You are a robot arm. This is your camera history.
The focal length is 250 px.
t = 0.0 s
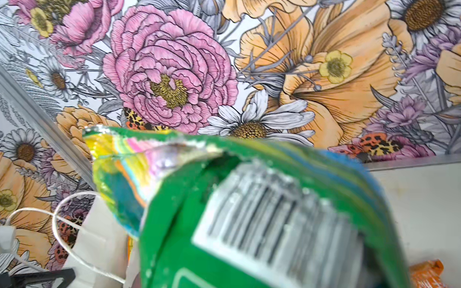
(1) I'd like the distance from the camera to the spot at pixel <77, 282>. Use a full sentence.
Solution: The z-distance from the camera to the spot at pixel <77, 282> is 369 millimeters.
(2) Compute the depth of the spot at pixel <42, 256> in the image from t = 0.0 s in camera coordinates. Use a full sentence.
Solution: The spot at pixel <42, 256> in the image from t = 0.0 s has a depth from the camera of 739 millimeters.
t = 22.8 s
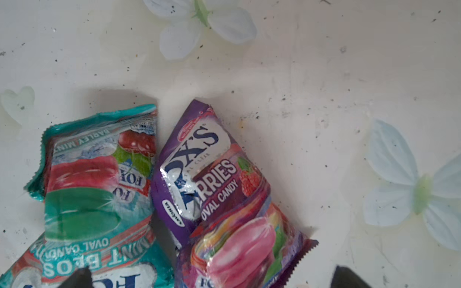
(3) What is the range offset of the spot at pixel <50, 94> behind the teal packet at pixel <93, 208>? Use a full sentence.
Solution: Along the optical axis, the spot at pixel <50, 94> is offset behind the teal packet at pixel <93, 208> by 61 millimeters.
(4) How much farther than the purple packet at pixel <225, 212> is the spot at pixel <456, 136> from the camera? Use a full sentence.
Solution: The range offset of the spot at pixel <456, 136> beyond the purple packet at pixel <225, 212> is 77 millimeters.
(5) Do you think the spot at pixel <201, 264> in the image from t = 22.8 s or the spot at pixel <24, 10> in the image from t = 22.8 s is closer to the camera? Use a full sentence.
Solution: Measured from the camera, the closer of the spot at pixel <201, 264> in the image from t = 22.8 s and the spot at pixel <24, 10> in the image from t = 22.8 s is the spot at pixel <201, 264> in the image from t = 22.8 s.
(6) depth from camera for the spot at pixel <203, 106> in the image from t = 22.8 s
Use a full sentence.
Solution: Measured from the camera, the spot at pixel <203, 106> in the image from t = 22.8 s is 213 millimeters away.
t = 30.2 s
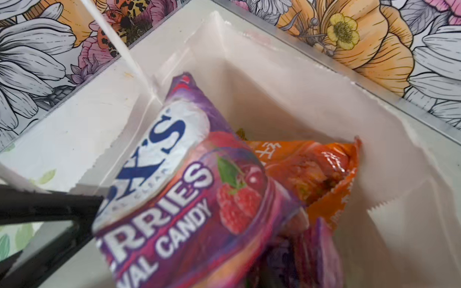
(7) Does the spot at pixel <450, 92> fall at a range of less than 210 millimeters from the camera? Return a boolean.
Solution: False
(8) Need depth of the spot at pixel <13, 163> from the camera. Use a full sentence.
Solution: The depth of the spot at pixel <13, 163> is 397 millimeters.
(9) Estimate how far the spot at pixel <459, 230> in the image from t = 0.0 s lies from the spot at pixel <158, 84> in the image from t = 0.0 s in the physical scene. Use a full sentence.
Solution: The distance separating the spot at pixel <158, 84> in the image from t = 0.0 s and the spot at pixel <459, 230> in the image from t = 0.0 s is roughly 656 millimeters.
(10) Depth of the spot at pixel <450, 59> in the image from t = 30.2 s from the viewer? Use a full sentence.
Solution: Relative to the camera, the spot at pixel <450, 59> in the image from t = 30.2 s sits at a depth of 373 millimeters.
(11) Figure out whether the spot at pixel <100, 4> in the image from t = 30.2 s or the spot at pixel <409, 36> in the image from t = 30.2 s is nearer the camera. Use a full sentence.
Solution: Of the two, the spot at pixel <409, 36> in the image from t = 30.2 s and the spot at pixel <100, 4> in the image from t = 30.2 s, the one nearest the camera is the spot at pixel <409, 36> in the image from t = 30.2 s.
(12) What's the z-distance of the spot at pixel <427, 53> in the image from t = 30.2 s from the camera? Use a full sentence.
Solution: The distance between the camera and the spot at pixel <427, 53> in the image from t = 30.2 s comes out to 388 millimeters.
